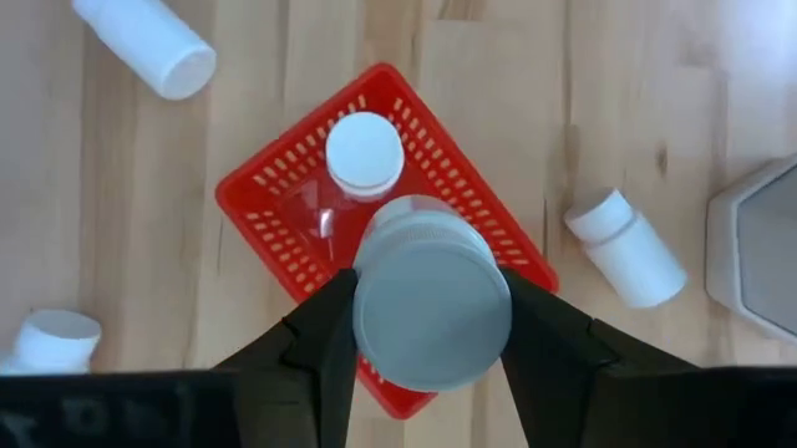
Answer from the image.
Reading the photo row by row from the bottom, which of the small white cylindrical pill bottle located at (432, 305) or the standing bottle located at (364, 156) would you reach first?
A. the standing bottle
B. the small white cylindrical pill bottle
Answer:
B. the small white cylindrical pill bottle
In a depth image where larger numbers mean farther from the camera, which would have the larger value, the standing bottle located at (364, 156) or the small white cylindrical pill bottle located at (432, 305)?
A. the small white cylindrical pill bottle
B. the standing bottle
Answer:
B. the standing bottle
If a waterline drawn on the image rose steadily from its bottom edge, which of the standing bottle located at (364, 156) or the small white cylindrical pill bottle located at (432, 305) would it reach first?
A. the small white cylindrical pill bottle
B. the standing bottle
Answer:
A. the small white cylindrical pill bottle
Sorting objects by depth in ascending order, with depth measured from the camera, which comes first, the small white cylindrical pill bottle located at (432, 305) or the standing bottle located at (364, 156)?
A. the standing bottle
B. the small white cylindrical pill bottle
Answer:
B. the small white cylindrical pill bottle
